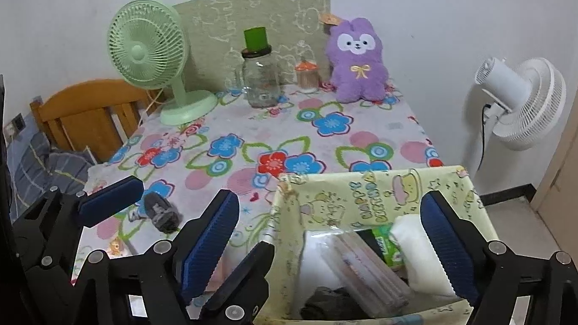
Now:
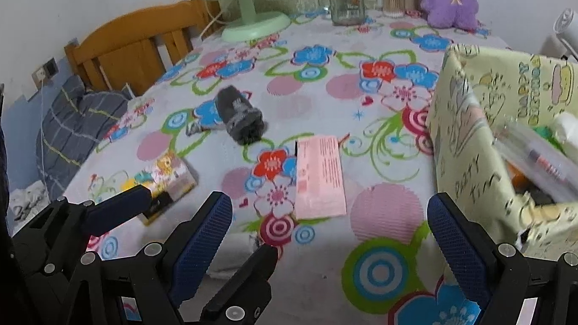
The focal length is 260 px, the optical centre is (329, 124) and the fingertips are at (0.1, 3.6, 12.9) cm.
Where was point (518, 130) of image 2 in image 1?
[342, 241]
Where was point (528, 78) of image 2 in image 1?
[362, 191]
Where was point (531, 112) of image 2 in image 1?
[376, 214]
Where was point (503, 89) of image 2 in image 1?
[339, 202]
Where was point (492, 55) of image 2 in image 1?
[320, 180]
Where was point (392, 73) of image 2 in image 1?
[282, 166]
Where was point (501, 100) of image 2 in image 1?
[341, 209]
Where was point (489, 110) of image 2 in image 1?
[331, 216]
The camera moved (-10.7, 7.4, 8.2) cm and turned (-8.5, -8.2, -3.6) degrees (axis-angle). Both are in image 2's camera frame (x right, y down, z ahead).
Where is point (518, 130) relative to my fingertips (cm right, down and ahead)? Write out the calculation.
Match in image 1: (342, 241)
Lens distortion: too large to triangulate
Estimated depth ≈ 16.4 cm
Right of the camera ≈ 14.8 cm
Down from the camera ≈ 0.5 cm
From the fingertips = (right, down, depth) - fingertips = (14.8, 0.5, 16.4) - (0.1, 3.6, 12.9) = (14.7, -3.1, 3.5) cm
If I closed now, would that point be between the fingertips? no
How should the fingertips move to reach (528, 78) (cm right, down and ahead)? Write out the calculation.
Match in image 1: (362, 191)
Lens distortion: too large to triangulate
Estimated depth ≈ 17.6 cm
Right of the camera ≈ 17.4 cm
Down from the camera ≈ -4.0 cm
From the fingertips = (right, down, depth) - fingertips = (17.4, -4.0, 17.6) - (0.1, 3.6, 12.9) = (17.3, -7.6, 4.7) cm
If I closed now, would that point be between the fingertips? no
